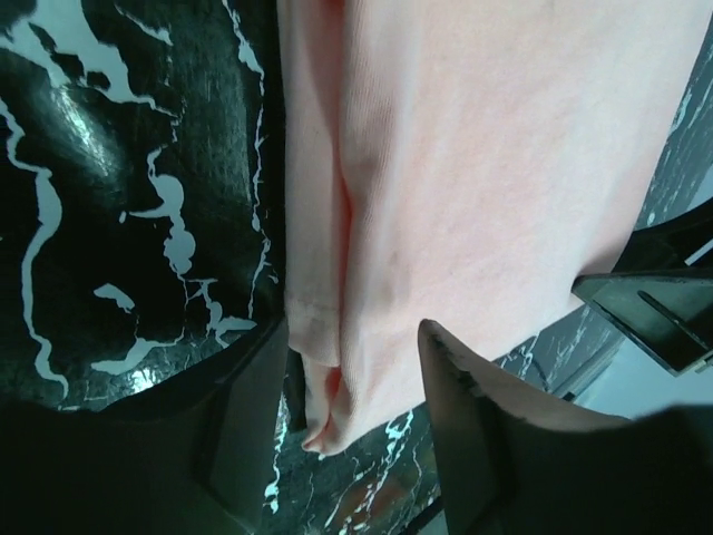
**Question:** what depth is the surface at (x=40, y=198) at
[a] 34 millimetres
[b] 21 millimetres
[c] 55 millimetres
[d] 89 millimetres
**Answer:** [d] 89 millimetres

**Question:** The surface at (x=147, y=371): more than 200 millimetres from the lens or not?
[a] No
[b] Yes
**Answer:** [a] No

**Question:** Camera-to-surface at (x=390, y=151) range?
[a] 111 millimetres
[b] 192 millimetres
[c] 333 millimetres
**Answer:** [a] 111 millimetres

